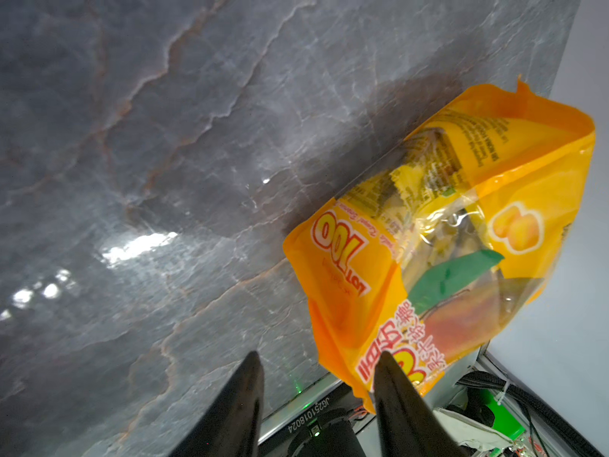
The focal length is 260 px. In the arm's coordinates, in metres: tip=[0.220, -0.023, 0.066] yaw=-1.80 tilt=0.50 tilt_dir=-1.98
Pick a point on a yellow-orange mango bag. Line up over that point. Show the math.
Yellow-orange mango bag: at (420, 259)
Spot straight below the gripper: (266, 270)
Error right in the image ≈ 0.056 m
Error up in the image ≈ 0.021 m
Image right, in the arm's axes = (cos(yaw), sin(yaw)) = (cos(-1.80), sin(-1.80)) = (-0.227, -0.974)
Image up, in the arm's axes = (-sin(yaw), cos(yaw)) = (0.974, -0.227)
Move = error right * image right + error up * image up = 0.056 * (-0.227, -0.974) + 0.021 * (0.974, -0.227) = (0.008, -0.059) m
Goal = tip + move = (0.220, -0.023) + (0.008, -0.059) = (0.228, -0.082) m
Distance to move = sqrt(0.008^2 + (-0.059)^2) = 0.060 m
Lined up before the move (within 0.02 m)? 0.060 >= 0.02, so no
